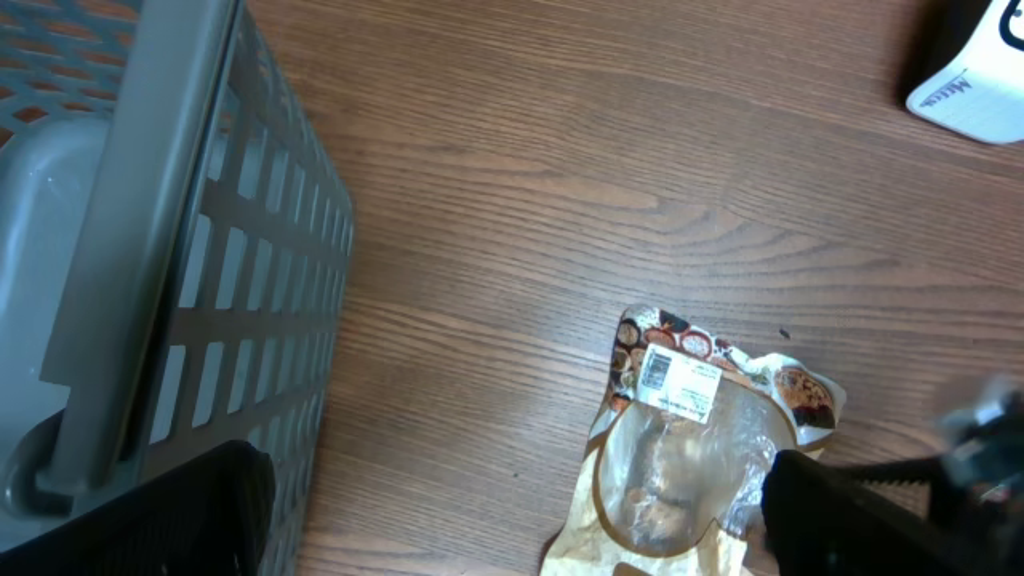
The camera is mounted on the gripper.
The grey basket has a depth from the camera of 110 millimetres.
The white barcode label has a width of 49 millimetres.
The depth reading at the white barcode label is 341 millimetres.
